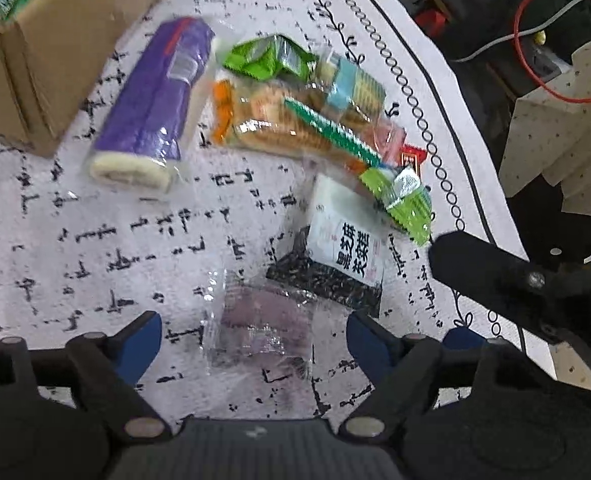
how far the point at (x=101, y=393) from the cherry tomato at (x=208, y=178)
I can't answer that: there isn't a cherry tomato in the photo.

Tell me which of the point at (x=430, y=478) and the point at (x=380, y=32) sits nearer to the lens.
The point at (x=430, y=478)

